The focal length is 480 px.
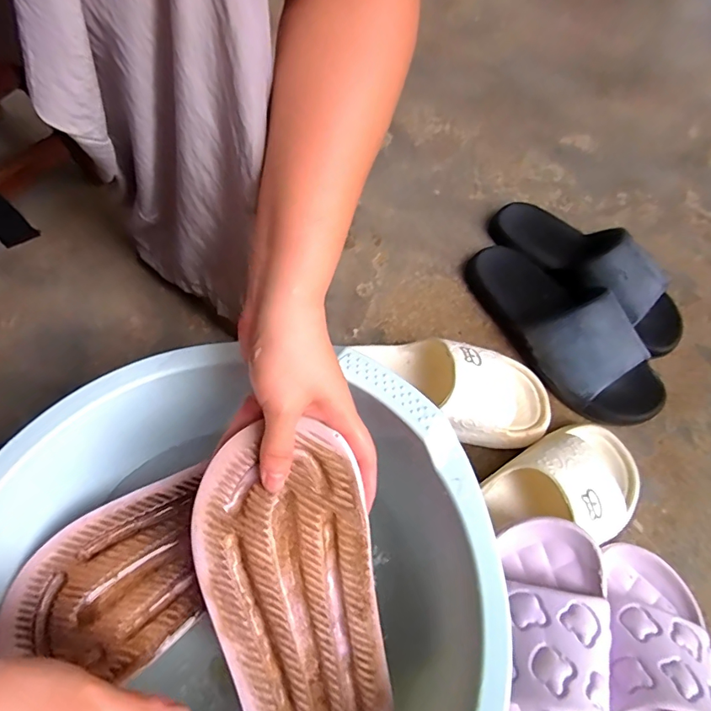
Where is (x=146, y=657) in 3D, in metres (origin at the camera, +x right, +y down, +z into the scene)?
(-0.144, 0.208, 0.328)

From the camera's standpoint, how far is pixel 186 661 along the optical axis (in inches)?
14.25

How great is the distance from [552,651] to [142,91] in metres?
0.45

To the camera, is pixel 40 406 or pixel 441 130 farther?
pixel 441 130

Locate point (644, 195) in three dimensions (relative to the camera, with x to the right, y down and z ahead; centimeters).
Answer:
(43.4, -24.1, 71.4)

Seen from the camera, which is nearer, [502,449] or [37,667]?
[37,667]

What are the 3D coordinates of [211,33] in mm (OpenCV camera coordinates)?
(-77, -172, 254)

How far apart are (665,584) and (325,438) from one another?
346 millimetres

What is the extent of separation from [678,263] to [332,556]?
620 mm

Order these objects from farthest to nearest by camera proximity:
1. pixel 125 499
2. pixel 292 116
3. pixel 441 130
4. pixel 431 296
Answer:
pixel 441 130 → pixel 431 296 → pixel 125 499 → pixel 292 116

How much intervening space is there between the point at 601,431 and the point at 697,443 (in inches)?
4.70

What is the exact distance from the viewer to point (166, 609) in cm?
34.6

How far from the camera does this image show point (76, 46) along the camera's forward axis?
0.23 m

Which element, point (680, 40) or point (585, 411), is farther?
point (680, 40)

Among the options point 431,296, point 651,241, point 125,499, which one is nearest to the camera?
point 125,499

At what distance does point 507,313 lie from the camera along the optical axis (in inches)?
21.64

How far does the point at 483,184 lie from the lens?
69.2 cm

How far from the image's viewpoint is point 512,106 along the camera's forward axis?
2.633ft

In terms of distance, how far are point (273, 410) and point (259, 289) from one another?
0.07 metres

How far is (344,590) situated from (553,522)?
18.2cm

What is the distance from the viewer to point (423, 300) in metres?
0.58

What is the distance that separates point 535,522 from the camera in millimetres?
388

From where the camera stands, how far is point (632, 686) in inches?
13.63
